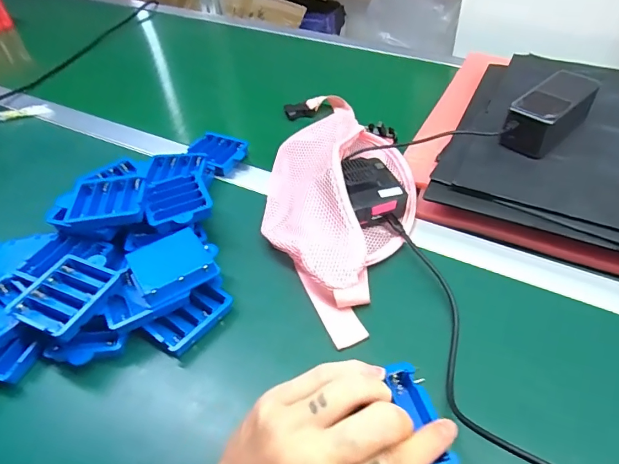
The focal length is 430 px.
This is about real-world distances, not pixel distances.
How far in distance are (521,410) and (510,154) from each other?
29.4 centimetres

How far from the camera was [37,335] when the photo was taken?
1.277 ft

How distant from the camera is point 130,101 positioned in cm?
106.1

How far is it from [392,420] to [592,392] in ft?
1.204

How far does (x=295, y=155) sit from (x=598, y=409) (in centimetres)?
44.4

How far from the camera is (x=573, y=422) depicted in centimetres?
44.2

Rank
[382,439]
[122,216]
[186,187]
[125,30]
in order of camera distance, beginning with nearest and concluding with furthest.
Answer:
1. [382,439]
2. [122,216]
3. [186,187]
4. [125,30]

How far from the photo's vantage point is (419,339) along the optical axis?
0.378 meters

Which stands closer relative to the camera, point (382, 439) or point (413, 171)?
point (382, 439)

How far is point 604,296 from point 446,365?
216 mm

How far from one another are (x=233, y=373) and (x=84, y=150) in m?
0.456

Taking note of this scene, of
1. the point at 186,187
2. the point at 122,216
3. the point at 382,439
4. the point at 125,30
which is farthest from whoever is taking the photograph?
the point at 125,30

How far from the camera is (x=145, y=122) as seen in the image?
1113 millimetres

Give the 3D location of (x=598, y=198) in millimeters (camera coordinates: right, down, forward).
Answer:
(291, -34, 414)

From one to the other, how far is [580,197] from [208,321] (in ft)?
1.257

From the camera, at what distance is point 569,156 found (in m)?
0.462

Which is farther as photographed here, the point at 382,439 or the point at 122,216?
the point at 122,216

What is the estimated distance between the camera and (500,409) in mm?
489

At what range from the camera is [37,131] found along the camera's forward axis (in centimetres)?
63.2

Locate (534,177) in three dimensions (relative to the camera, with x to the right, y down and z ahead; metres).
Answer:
(0.242, -0.058, 0.447)

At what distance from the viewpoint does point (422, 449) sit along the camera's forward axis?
0.715 ft

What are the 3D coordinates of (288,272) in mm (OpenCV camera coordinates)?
(-22, 42, 447)
